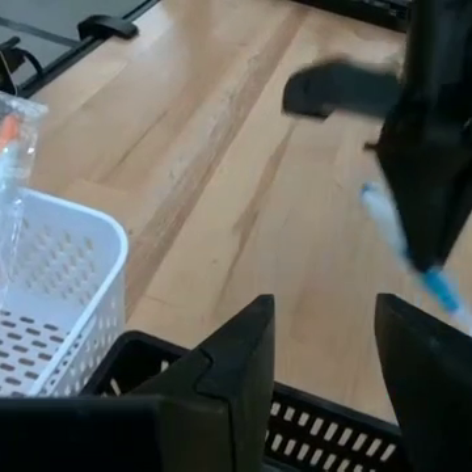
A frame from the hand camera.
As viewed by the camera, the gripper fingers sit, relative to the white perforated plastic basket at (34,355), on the right.
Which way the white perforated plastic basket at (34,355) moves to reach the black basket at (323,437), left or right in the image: right.
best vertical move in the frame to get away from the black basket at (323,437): up
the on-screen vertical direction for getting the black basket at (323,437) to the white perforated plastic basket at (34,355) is up
